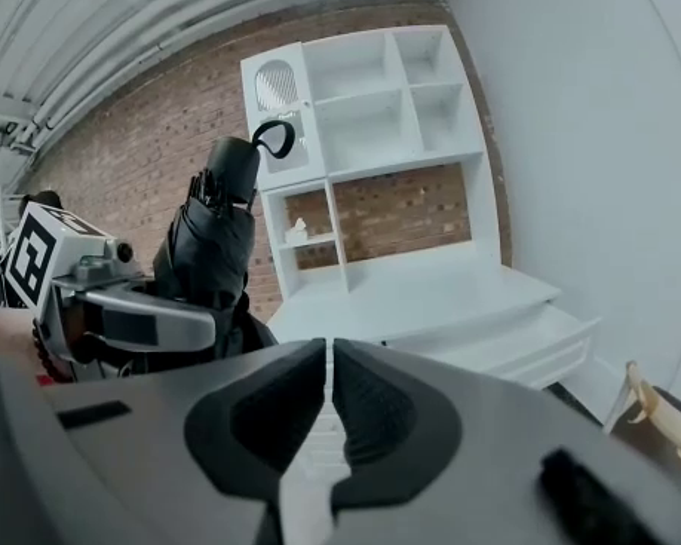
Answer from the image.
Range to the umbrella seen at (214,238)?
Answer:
14.3 cm
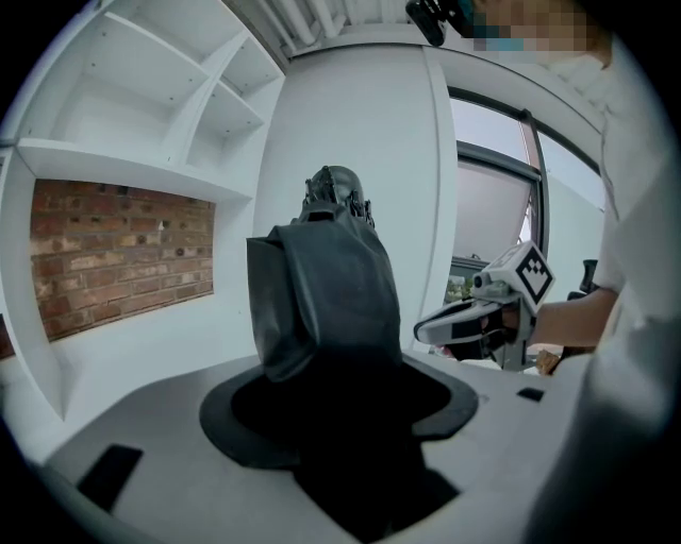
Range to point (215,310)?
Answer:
61.9 cm
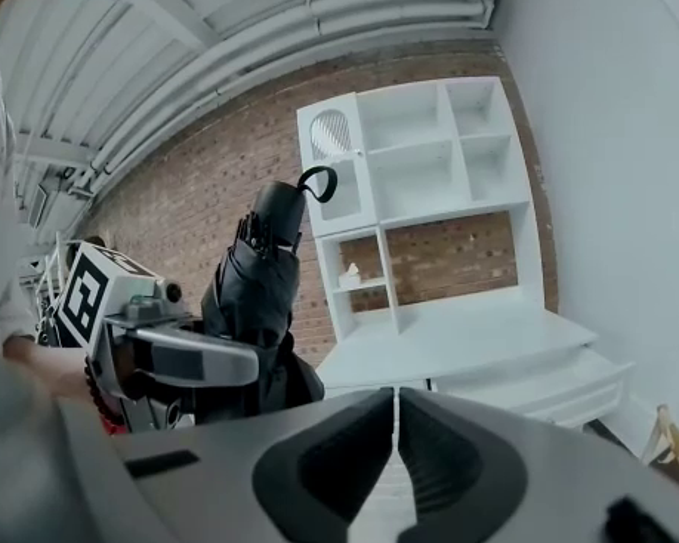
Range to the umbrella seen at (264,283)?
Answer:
17.1 cm
